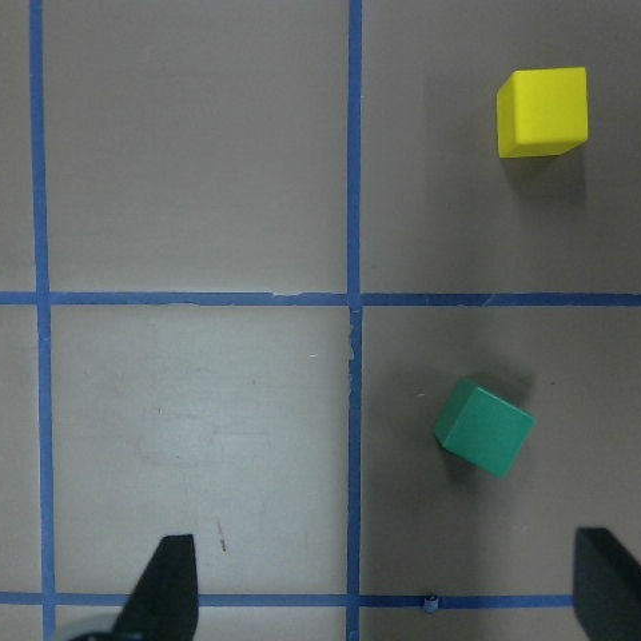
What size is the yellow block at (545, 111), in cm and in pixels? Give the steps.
Actual span ≈ 6.2 cm
Edge pixels: (497, 114), (587, 110)
Span in the image = √((587 - 497)² + (114 - 110)²) = 90 px
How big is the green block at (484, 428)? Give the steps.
Actual span ≈ 6.1 cm
Edge pixels: (445, 407), (520, 448)
Span in the image = √((520 - 445)² + (448 - 407)²) = 85 px
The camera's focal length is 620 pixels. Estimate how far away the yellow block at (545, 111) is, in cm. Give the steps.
Distance = focal length × actual span / span in the image = 620 × 6.2 / 90 = 42.7 cm
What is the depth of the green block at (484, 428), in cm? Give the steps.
Distance = focal length × actual span / span in the image = 620 × 6.1 / 85 = 44.5 cm
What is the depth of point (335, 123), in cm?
46.5
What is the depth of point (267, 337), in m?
0.475
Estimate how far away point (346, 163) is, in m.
0.467
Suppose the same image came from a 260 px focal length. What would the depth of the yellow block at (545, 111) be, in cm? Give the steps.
Distance = focal length × actual span / span in the image = 260 × 6.2 / 90 = 17.9 cm
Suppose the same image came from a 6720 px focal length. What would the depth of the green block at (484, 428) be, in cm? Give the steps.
Distance = focal length × actual span / span in the image = 6720 × 6.1 / 85 = 482.3 cm
